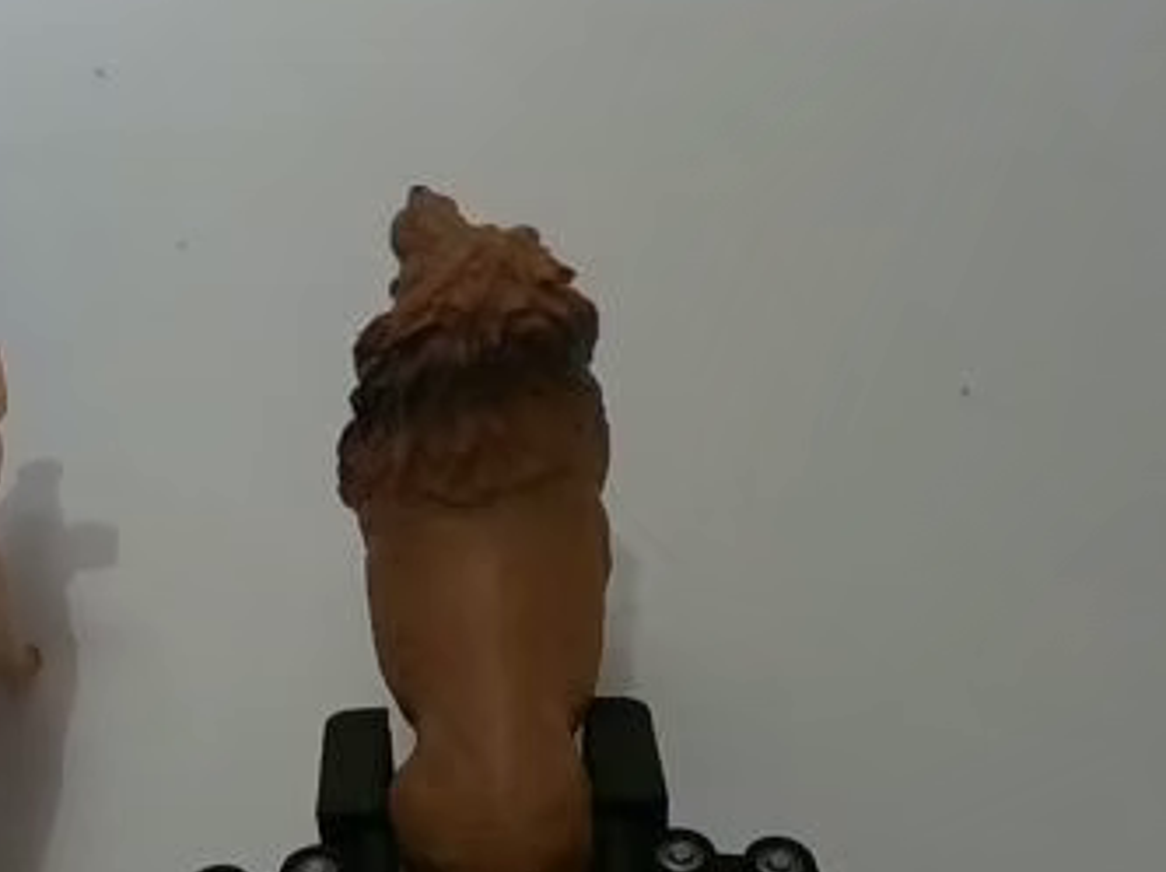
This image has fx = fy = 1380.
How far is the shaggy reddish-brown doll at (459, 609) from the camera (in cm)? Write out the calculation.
True size ≈ 2.9 cm
Edges: (369, 612), (604, 605)
Size in pixels = √((604 − 369)² + (612 − 605)²) = 235 px
Depth = focal length × true size / size in pixels = 1380 × 2.9 / 235 = 17.0 cm
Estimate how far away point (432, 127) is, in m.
0.29
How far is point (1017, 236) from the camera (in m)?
0.27
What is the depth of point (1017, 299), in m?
0.26
